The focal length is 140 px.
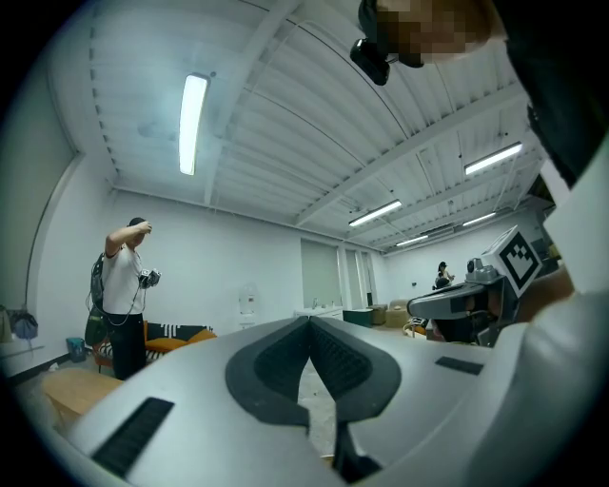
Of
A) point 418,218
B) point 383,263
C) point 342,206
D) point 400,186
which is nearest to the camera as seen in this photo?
point 400,186

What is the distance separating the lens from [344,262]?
4410mm

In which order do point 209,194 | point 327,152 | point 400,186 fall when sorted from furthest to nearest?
point 400,186 > point 209,194 > point 327,152

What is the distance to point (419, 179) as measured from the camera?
2.165 meters

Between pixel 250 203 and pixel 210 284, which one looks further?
pixel 250 203

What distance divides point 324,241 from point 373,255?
8.198ft

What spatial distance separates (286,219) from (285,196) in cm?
69.5

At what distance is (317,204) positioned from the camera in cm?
279.7

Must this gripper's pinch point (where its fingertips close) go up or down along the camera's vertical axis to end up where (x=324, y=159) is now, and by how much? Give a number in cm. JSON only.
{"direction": "up", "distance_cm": 126.6}

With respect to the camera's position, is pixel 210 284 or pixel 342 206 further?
pixel 342 206

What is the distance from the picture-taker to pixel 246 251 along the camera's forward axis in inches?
105.67

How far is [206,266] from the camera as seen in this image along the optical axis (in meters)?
2.154

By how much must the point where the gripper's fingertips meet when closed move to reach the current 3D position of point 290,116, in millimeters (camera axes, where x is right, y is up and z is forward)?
(-196, 1441, 1141)

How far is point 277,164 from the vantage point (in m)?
1.870

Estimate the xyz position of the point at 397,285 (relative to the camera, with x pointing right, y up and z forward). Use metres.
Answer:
(3.660, -1.693, 5.275)

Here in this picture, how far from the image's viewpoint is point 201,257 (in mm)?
2147

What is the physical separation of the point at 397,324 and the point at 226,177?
16.483 feet

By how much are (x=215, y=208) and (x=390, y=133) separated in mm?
3013

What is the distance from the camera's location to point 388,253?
18.034 feet

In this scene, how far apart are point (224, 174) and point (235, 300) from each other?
2.108 meters

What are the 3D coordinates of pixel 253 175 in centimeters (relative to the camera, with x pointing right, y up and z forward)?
(-85.3, 108.7, 205.6)

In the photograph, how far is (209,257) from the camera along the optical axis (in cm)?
223.5

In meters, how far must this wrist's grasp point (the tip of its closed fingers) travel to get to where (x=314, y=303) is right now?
3.413

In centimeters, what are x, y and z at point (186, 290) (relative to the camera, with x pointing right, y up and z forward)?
(-194.2, -73.8, 186.1)

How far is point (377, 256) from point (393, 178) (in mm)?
3949

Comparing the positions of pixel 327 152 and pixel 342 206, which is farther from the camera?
pixel 342 206

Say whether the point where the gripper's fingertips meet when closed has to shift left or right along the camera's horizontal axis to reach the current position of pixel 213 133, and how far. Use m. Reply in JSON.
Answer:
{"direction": "left", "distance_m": 1.000}
